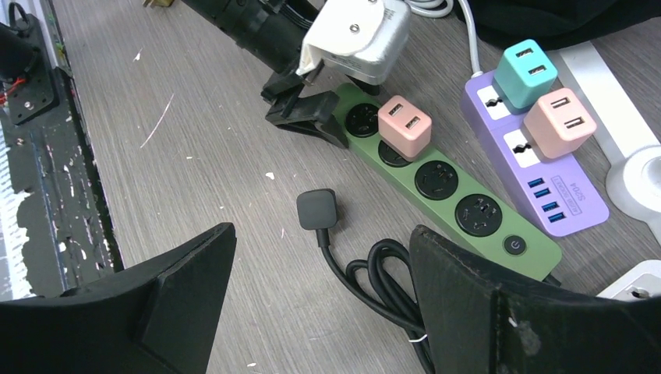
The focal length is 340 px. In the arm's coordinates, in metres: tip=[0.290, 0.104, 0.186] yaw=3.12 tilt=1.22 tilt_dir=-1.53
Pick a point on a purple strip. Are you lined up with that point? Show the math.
Purple strip: at (546, 179)
Spot straight below the gripper: (353, 271)
Gap right in the picture ≈ 0.162 m
Gap up in the picture ≈ 0.066 m
Picture right, in the arm's axes = (cos(yaw), sin(yaw)) = (cos(3.12), sin(3.12)) = (-1.000, 0.022)
Picture up, in the arm's axes = (-sin(yaw), cos(yaw)) = (-0.022, -1.000)
Move = gap right * picture right + gap up * picture up = 0.162 * (-1.000, 0.022) + 0.066 * (-0.022, -1.000) = (-0.163, -0.062) m
Target = tip + move = (0.290, 0.104) + (-0.163, -0.062) = (0.127, 0.042) m
Length of the move = sqrt((-0.163)^2 + (-0.062)^2) = 0.174 m
Lined up (within 0.02 m)? 0.174 >= 0.02, so no
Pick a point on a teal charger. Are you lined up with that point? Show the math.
Teal charger: at (526, 72)
Spot straight below the gripper: (353, 271)
Gap right in the picture ≈ 0.144 m
Gap up in the picture ≈ 0.137 m
Picture right, in the arm's axes = (cos(yaw), sin(yaw)) = (cos(3.12), sin(3.12)) = (-1.000, 0.022)
Picture up, in the arm's axes = (-sin(yaw), cos(yaw)) = (-0.022, -1.000)
Move = gap right * picture right + gap up * picture up = 0.144 * (-1.000, 0.022) + 0.137 * (-0.022, -1.000) = (-0.147, -0.134) m
Target = tip + move = (0.290, 0.104) + (-0.147, -0.134) = (0.143, -0.030) m
Length of the move = sqrt((-0.147)^2 + (-0.134)^2) = 0.199 m
Lined up (within 0.02 m)? 0.199 >= 0.02, so no
